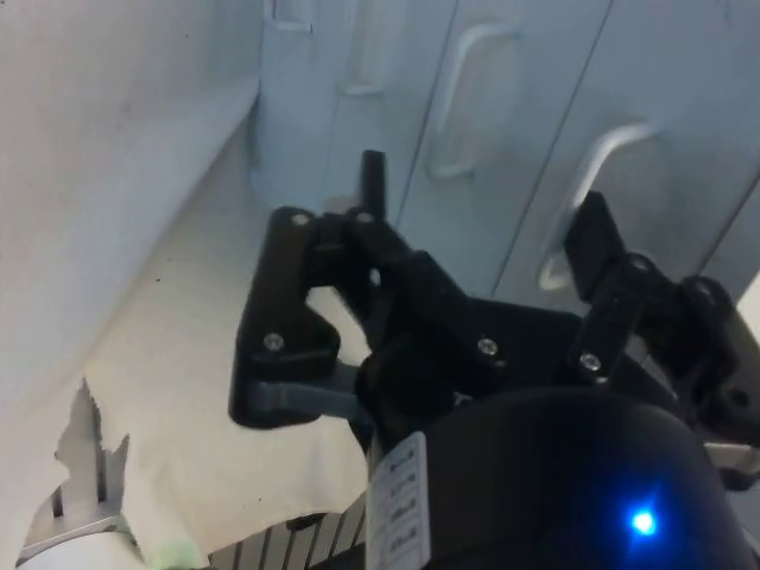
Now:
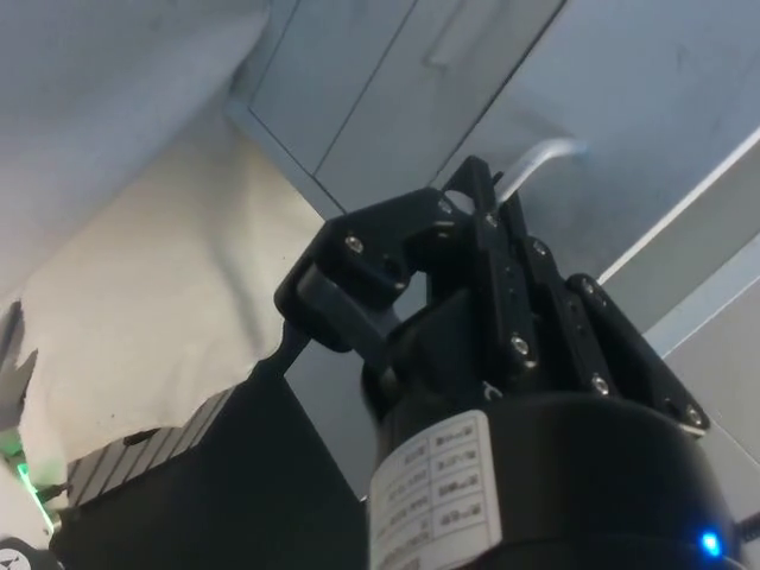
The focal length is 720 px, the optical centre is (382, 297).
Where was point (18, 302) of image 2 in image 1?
[83, 389]
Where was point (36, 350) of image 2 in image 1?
[127, 435]
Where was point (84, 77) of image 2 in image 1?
[63, 168]
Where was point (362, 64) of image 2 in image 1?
[323, 106]
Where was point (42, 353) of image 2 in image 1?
[135, 438]
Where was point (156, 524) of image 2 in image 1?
out of view
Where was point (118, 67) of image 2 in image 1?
[95, 153]
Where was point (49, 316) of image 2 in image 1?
[129, 401]
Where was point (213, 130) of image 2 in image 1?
[242, 203]
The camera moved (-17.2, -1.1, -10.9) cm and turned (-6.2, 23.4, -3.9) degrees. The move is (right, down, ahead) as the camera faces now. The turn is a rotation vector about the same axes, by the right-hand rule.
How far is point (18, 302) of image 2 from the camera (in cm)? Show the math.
In image 1: (83, 389)
Lens distortion: small
Corrected for the turn = (83, 389) rotated by (6.2, -23.4, 3.9) degrees = (-363, 287)
Shift in x = -363 - 18 = -381 px
Pixels from centre = -363 - 382 = -745 px
Depth = (focal length * move right - pixels from centre * move ahead) / shift = (720 * (-17.2) - (-745) * (-10.9)) / (-381) = (-12384 - 8120.5) / (-381) = -20504.5 / (-381) = 53.8 cm
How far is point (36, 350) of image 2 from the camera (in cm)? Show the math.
In image 1: (127, 435)
Lens distortion: small
Corrected for the turn = (127, 435) rotated by (6.2, -23.4, 3.9) degrees = (-288, 348)
Shift in x = -288 - 36 = -324 px
Pixels from centre = -288 - 382 = -670 px
Depth = (focal length * move right - pixels from centre * move ahead) / shift = (720 * (-17.2) - (-670) * (-10.9)) / (-324) = (-12384 - 7303) / (-324) = -19687 / (-324) = 60.8 cm
